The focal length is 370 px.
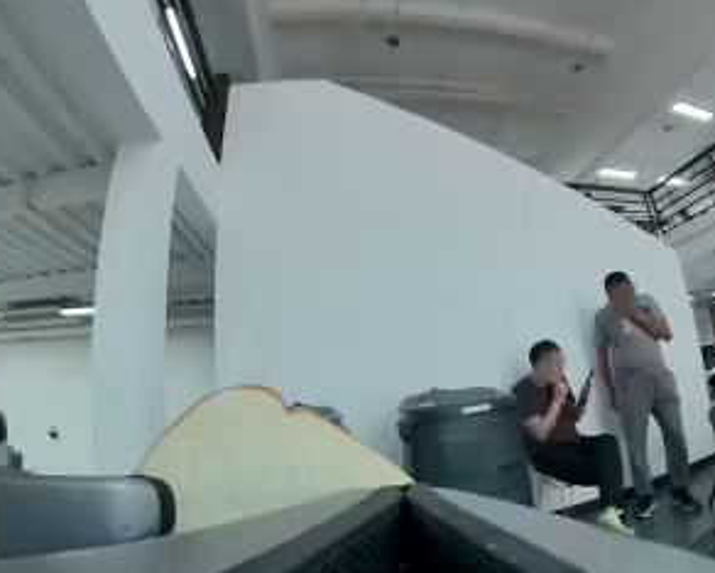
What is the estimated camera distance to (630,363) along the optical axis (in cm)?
204.6

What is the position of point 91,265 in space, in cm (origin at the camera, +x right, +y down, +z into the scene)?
(-273.9, -23.5, 346.6)

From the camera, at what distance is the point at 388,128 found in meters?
2.844

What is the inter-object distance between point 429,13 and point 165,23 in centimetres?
414.8

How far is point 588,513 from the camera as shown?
2.022m

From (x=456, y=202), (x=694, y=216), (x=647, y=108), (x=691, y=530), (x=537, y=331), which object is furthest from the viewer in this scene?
(x=647, y=108)

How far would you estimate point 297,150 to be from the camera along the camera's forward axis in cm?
274.2

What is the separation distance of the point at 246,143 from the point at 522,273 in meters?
2.312

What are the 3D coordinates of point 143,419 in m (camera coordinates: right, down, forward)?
(-0.850, 0.509, 1.321)

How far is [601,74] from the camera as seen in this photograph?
17.572ft

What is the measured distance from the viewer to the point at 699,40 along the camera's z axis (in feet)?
11.138

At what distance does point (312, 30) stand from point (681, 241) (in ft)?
20.154

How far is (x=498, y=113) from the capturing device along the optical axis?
259.33 inches

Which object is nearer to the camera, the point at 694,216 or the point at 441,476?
the point at 441,476

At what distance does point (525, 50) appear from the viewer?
5.184 metres

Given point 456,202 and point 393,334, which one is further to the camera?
point 456,202

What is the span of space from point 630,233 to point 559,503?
2.356 meters

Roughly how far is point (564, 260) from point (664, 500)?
6.488ft

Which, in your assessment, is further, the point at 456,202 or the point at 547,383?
the point at 456,202

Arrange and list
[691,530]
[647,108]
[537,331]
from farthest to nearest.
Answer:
[647,108] > [537,331] > [691,530]

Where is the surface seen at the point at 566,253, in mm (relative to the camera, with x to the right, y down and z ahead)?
(1638, -277, 2632)

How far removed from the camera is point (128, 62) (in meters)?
1.267

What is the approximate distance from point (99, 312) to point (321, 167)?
5.923 ft
